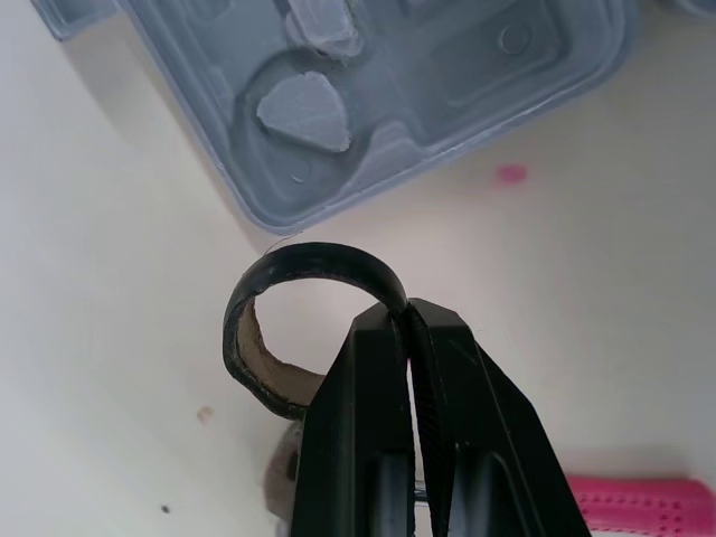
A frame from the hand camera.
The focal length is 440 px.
* **the black tape roll at pixel (319, 255) range from camera:** 8.1 cm
* **the point at (200, 92) observed depth:** 13.4 cm
* **the point at (269, 266) camera range:** 8.1 cm
* **farther-by the point at (594, 511) vs the point at (351, 254):** 8.6 cm
* **sensor-to-point at (260, 77) distance:** 13.9 cm
* **line length the black tape roll at pixel (319, 255) to the point at (351, 254):** 0.6 cm
